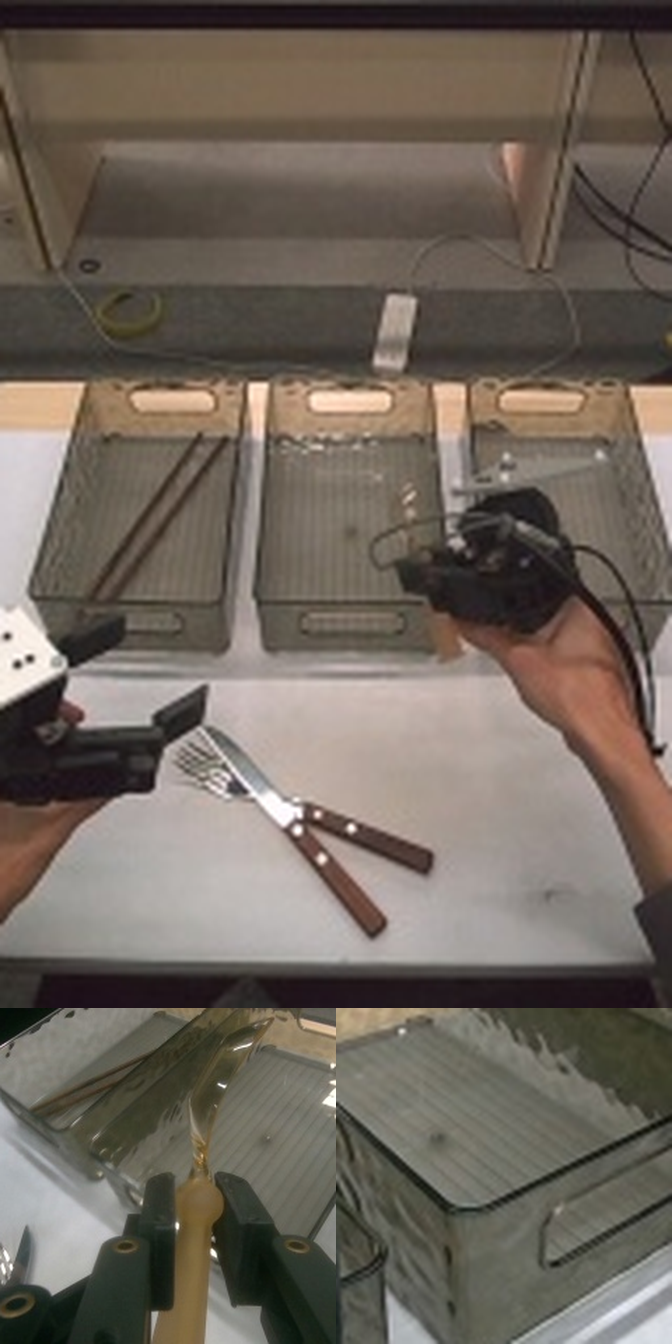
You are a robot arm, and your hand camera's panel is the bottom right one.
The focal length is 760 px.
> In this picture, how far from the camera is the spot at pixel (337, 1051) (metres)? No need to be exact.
~0.47 metres
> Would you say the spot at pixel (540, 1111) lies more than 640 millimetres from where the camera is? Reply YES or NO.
NO
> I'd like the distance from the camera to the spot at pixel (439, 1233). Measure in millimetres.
~253 millimetres
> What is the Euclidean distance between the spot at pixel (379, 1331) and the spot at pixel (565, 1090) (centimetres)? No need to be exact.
~22 centimetres
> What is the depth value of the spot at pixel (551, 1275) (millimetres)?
~286 millimetres
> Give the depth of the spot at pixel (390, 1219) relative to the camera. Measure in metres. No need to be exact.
~0.29 metres
